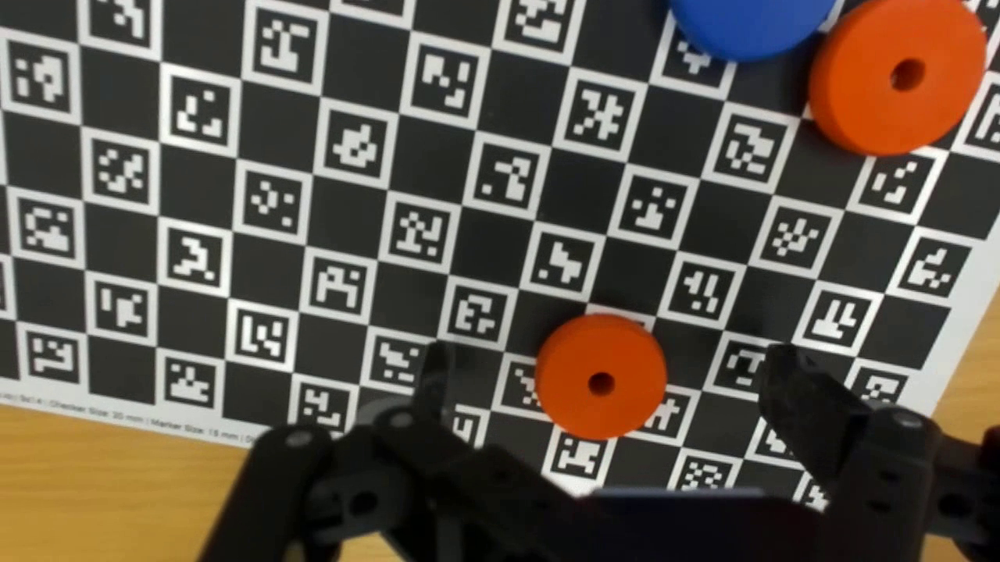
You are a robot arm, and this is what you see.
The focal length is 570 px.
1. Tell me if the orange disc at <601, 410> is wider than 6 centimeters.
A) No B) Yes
A
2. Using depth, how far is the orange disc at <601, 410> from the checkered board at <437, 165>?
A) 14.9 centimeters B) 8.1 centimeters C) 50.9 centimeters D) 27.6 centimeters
B
